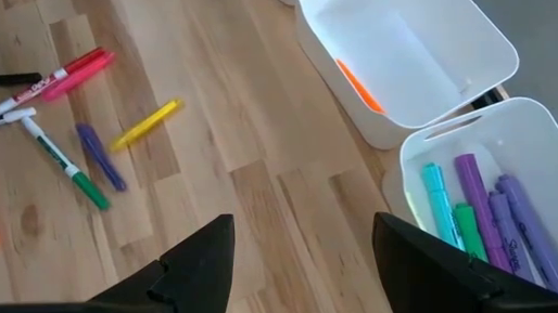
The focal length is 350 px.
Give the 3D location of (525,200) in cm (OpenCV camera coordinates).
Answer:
(23.3, 4.2, 33.3)

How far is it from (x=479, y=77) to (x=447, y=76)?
0.040m

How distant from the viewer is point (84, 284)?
1.046 ft

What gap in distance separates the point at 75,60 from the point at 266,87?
215 millimetres

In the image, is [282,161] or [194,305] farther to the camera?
[282,161]

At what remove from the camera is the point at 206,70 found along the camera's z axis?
0.394 m

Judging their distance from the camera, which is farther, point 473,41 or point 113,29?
point 113,29

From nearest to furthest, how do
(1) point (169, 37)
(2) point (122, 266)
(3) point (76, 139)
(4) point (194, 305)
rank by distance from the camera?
(4) point (194, 305) → (2) point (122, 266) → (3) point (76, 139) → (1) point (169, 37)

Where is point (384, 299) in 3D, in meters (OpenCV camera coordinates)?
(0.097, 0.132, 0.321)

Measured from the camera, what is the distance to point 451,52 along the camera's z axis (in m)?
0.377

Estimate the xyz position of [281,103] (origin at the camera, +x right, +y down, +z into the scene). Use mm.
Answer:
(3, -57, 383)

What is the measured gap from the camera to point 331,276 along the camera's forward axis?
326 mm

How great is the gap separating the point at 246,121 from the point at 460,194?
22.7 cm

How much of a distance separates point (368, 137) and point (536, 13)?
1575 millimetres

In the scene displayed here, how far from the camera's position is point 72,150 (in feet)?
1.181

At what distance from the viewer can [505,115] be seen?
0.317m

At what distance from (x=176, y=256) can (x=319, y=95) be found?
33.0 cm

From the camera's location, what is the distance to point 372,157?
0.365m

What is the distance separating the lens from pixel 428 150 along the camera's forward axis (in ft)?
1.162

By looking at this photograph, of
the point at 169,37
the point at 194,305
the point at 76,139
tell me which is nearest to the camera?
the point at 194,305

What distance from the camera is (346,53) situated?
40.3 cm

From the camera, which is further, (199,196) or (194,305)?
(199,196)

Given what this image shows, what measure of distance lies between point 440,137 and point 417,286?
0.279 m
